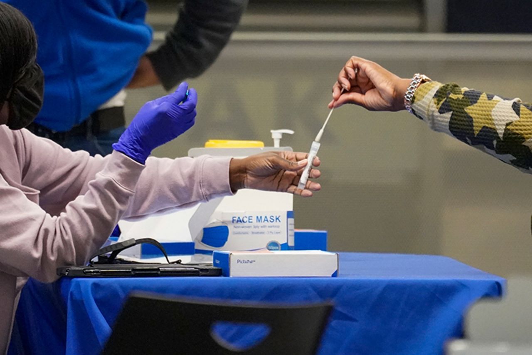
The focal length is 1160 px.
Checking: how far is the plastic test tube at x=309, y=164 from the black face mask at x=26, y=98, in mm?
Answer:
Somewhere around 548mm.
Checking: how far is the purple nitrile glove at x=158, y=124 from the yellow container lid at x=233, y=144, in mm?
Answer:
Somewhere around 467mm.
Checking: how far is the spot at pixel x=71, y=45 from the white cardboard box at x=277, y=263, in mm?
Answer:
Somewhere around 1414mm.
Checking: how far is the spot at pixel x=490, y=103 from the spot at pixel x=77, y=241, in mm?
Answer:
Somewhere around 733mm.
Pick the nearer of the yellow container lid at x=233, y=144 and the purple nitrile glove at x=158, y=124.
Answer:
The purple nitrile glove is closer to the camera.
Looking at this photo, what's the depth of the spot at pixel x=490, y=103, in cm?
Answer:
Roughly 195.3cm from the viewpoint.
